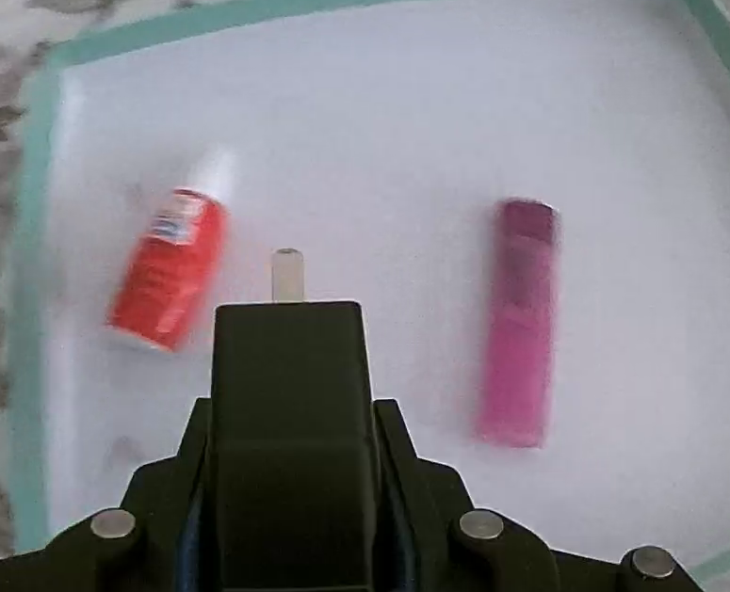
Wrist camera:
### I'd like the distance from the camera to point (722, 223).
19.8 centimeters.

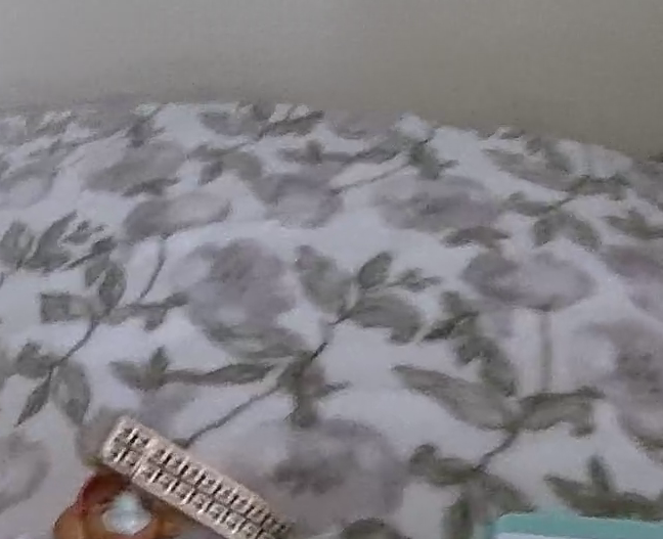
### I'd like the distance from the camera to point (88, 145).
46.4 centimeters.

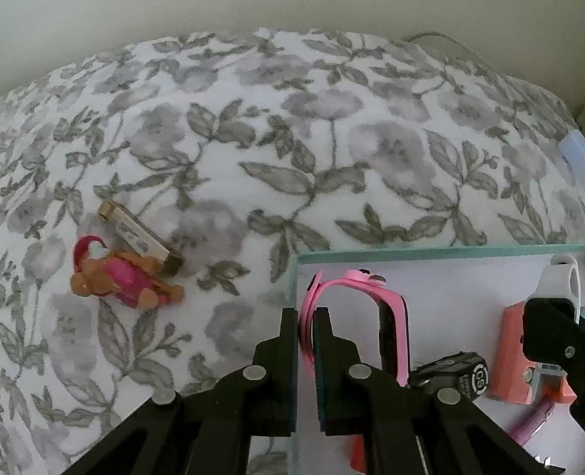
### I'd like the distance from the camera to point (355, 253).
15.4 centimeters.

